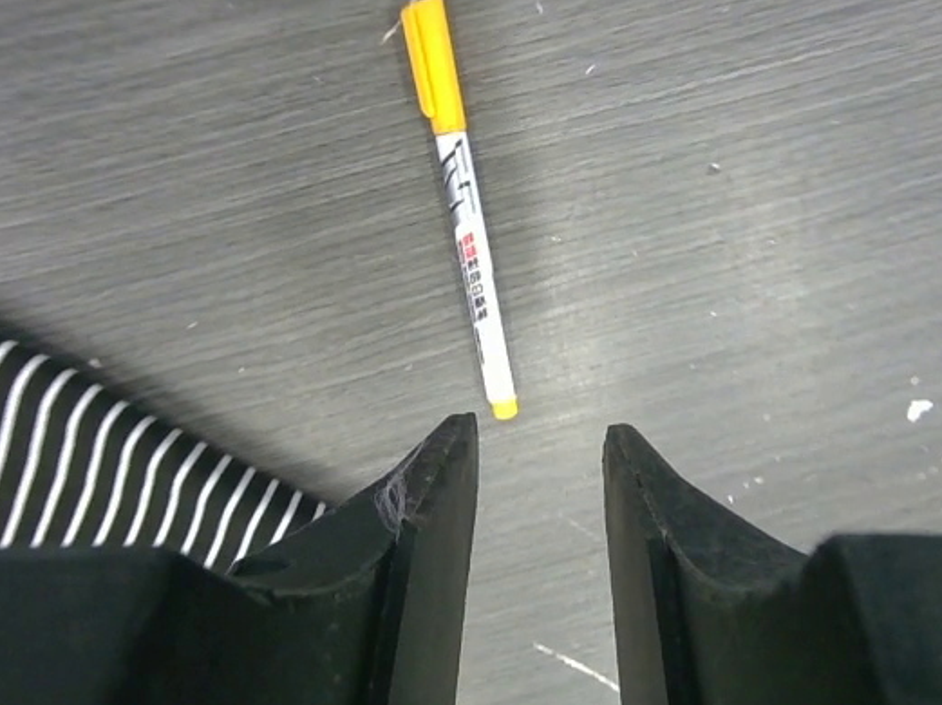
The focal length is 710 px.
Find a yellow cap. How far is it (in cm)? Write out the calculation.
Position in the image: (423, 17)
Edge pixels: (420, 0), (445, 133)
Span in the image = sqrt((445 - 420)**2 + (133 - 0)**2) = 135 px
Actual span ~ 3.9 cm
Distance from the camera = focal length * actual span / span in the image = 710 * 3.9 / 135 = 20.5 cm
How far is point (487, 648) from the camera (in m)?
0.294
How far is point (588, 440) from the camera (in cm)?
27.0
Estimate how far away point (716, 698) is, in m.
0.061
